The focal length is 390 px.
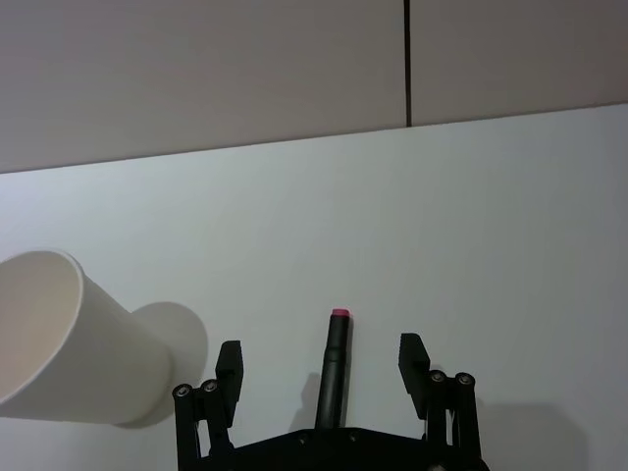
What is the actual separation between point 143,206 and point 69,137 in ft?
0.40

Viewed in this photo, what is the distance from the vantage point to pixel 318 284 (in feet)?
0.99

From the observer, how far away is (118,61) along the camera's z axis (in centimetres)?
33.4

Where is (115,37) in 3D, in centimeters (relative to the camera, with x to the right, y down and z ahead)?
(-16.1, -16.4, 31.6)

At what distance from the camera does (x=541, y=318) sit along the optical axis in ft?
0.84

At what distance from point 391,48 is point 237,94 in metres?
0.14

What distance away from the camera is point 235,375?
14.9 cm

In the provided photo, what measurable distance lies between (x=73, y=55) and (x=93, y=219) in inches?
6.13

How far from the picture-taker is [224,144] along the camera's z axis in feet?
1.35

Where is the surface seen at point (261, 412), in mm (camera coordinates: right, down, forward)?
(-33, 119, 259)

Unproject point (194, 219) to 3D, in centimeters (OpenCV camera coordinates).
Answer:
(-11.1, -1.6, 36.9)

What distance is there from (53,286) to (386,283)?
22.4 centimetres

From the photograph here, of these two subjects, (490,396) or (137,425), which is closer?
(490,396)

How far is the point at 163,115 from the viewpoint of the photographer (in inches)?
15.07

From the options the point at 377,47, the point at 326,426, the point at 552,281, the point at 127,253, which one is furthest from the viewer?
the point at 127,253

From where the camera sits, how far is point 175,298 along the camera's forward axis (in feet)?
1.06

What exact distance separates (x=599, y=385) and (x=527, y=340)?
4.3 centimetres

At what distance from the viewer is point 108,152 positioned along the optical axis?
433 mm

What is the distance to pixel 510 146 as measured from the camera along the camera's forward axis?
33.4cm

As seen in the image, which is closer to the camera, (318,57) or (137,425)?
(137,425)

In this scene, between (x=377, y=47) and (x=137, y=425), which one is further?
(x=377, y=47)

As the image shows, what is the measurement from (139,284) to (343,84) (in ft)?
0.83

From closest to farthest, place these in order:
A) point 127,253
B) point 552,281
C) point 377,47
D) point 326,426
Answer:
point 326,426 < point 552,281 < point 377,47 < point 127,253
